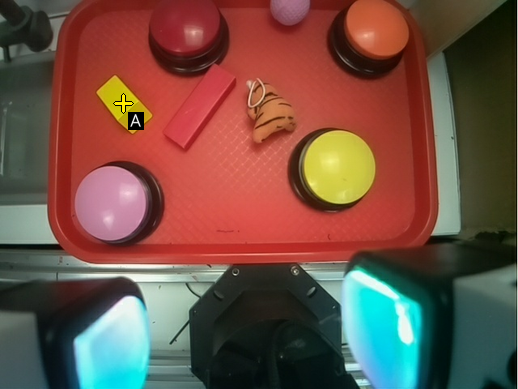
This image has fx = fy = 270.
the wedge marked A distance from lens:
261 millimeters
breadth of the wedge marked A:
29 millimeters
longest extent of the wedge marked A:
61 millimeters
